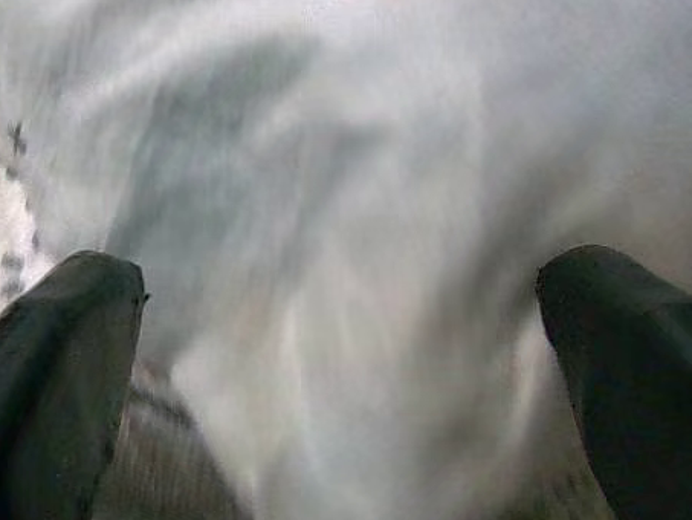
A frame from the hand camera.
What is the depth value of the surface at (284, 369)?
12.5 cm
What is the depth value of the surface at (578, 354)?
9.7 cm
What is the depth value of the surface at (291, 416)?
12.0 cm
